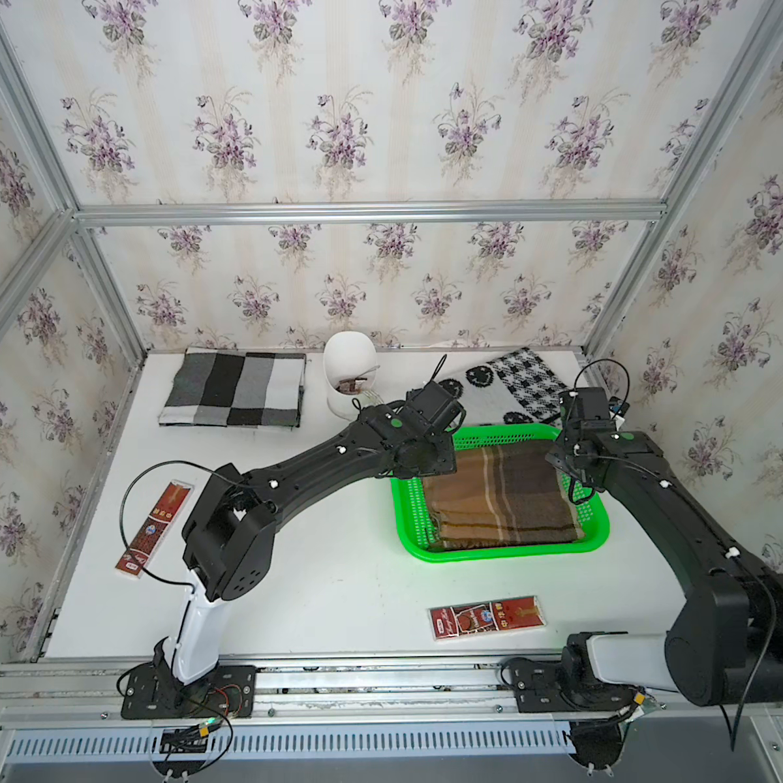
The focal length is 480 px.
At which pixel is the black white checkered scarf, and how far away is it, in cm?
(211, 387), 112.2 cm
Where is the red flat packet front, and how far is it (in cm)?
(517, 613), 80.9 cm
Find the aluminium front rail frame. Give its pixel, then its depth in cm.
(314, 709), 73.7 cm
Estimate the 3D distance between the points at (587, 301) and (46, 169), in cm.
119.8
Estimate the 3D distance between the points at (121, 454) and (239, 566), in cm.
68.6
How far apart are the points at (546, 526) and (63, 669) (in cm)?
85.7
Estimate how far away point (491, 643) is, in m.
0.794
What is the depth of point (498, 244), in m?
1.068
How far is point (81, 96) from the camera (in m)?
0.818
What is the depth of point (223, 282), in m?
1.115
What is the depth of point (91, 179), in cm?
92.7
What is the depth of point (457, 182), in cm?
95.9
